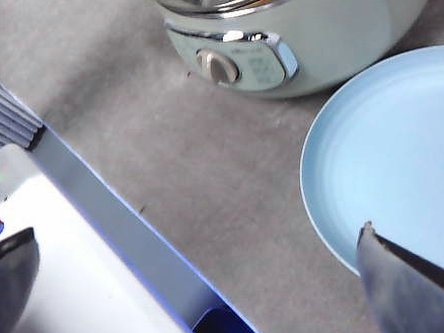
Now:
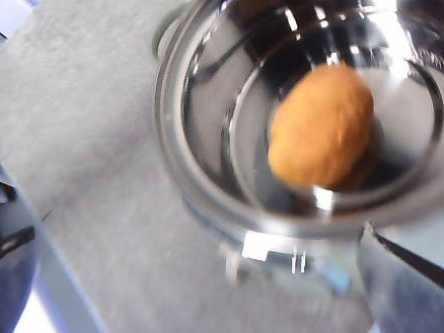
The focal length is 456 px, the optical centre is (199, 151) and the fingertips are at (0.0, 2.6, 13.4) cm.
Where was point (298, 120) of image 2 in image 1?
out of view
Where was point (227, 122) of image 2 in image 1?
out of view
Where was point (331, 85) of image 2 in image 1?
out of view
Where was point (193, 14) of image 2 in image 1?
out of view
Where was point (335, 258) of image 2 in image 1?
[282, 33]
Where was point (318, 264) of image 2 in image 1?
[271, 42]
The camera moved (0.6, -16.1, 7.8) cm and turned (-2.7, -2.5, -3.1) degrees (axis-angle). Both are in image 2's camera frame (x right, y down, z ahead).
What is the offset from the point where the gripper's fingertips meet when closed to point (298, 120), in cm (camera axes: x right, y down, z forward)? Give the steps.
In image 1: out of view, so can't triangulate
Estimated depth ≈ 30.3 cm
Right of the camera = (x − centre x) × depth / focal length = (298 − 199) × 30.3 / 456 = 6.6 cm
Down from the camera = (y − centre y) × depth / focal length = (120 − 151) × 30.3 / 456 = -2.1 cm
Offset = (right, down, depth) − fingertips = (6.6, -2.1, 30.3) − (0.0, 2.6, 13.4) = (6.6, -4.7, 16.9) cm
If I closed now, would that point be between the fingertips? no
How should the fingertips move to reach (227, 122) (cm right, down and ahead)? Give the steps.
In image 1: out of view, so can't triangulate
Estimated depth ≈ 37.1 cm
Right of the camera = (x − centre x) × depth / focal length = (227 − 199) × 37.1 / 456 = 2.3 cm
Down from the camera = (y − centre y) × depth / focal length = (122 − 151) × 37.1 / 456 = -2.4 cm
Offset = (right, down, depth) − fingertips = (2.3, -2.4, 37.1) − (0.0, 2.6, 13.4) = (2.3, -5.0, 23.7) cm
If I closed now, would that point be between the fingertips? no
